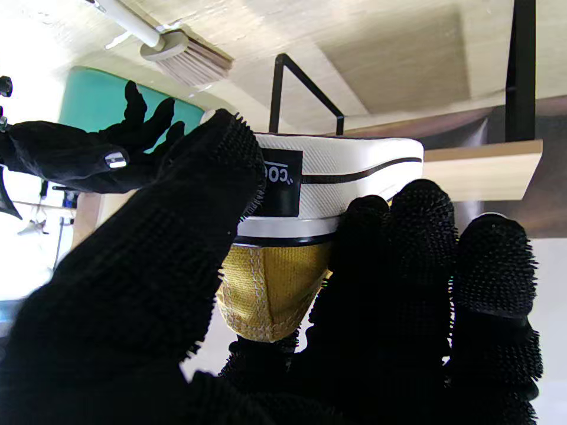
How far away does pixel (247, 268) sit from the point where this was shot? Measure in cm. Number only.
11.0
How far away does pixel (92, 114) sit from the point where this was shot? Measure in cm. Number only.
52.0
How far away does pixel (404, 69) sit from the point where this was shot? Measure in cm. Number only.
44.8
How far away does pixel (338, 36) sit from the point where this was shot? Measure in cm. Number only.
40.2
